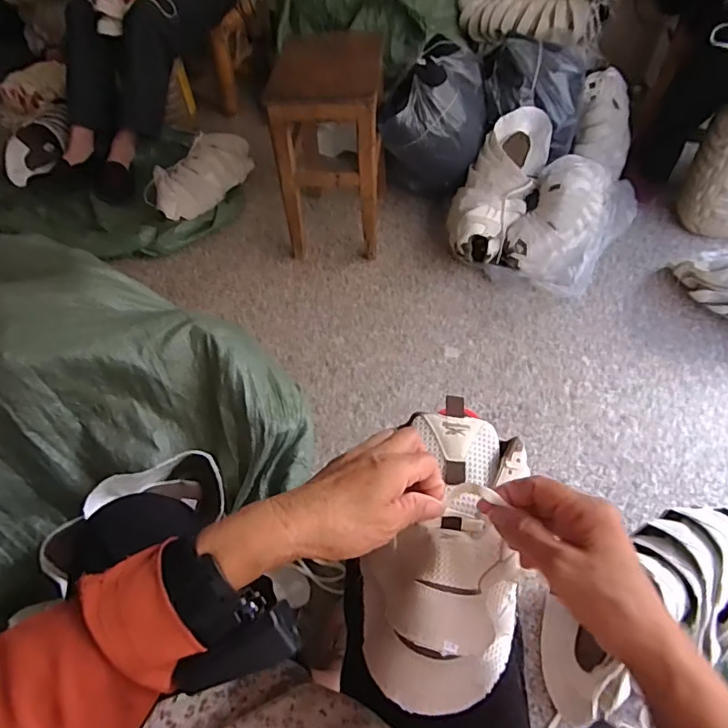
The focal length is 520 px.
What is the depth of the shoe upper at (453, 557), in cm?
39.0
